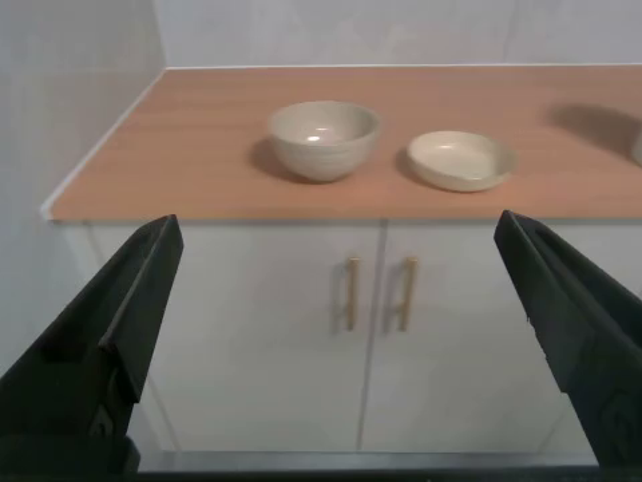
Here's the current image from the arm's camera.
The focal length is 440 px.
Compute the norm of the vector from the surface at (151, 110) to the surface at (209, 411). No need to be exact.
57 cm
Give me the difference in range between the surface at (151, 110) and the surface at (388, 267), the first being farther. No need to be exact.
17 cm
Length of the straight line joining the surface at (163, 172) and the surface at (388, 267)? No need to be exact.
33 cm
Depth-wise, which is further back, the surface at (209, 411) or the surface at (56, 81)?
the surface at (209, 411)
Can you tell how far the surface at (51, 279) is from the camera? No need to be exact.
52 cm
